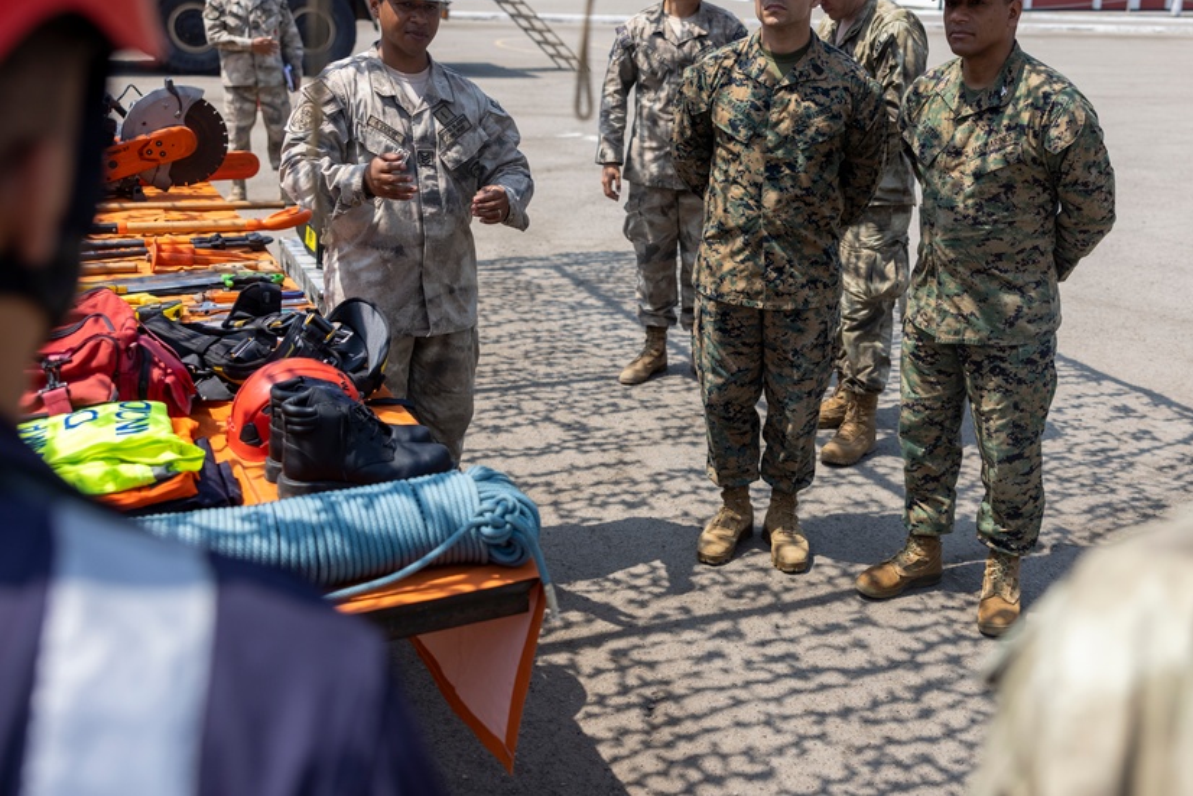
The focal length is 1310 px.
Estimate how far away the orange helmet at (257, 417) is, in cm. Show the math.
Edges: (228, 446), (343, 372)
Real span ≈ 36.7 cm
Span in the image = √((343 − 228)² + (446 − 372)²) = 137 px
Distance = focal length × real span ÷ span in the image = 1310 × 36.7 ÷ 137 = 350.9 cm
